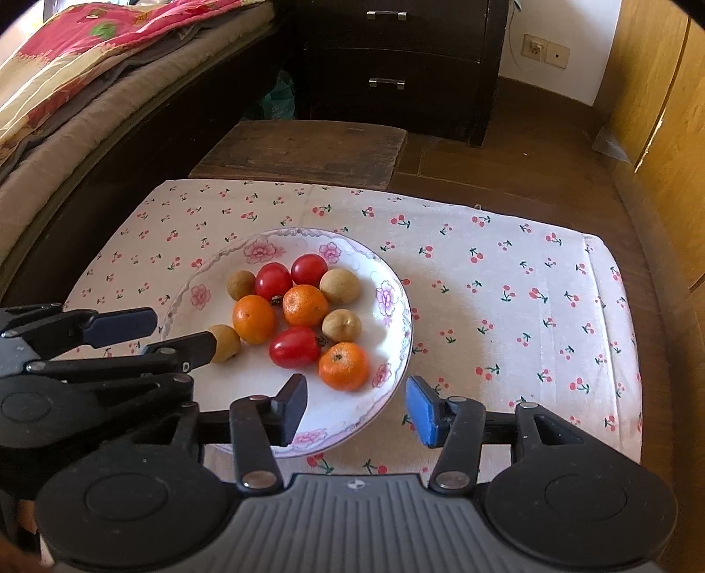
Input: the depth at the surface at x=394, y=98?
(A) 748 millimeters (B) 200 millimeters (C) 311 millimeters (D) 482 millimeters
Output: (A)
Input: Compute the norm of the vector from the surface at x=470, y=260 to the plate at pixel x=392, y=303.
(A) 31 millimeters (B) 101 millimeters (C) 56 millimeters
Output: (B)
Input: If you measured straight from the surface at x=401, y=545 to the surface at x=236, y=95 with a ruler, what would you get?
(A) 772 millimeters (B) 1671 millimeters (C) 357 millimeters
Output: (A)
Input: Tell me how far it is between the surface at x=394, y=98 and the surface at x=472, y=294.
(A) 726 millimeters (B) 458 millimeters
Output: (A)
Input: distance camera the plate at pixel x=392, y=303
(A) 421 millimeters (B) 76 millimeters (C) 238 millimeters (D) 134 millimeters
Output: (C)
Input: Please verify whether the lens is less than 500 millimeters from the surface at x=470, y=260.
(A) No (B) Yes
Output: (B)
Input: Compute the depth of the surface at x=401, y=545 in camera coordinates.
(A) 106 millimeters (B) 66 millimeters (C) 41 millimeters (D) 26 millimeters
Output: (C)
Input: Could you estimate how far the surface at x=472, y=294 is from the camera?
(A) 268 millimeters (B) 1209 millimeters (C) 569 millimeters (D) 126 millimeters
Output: (A)
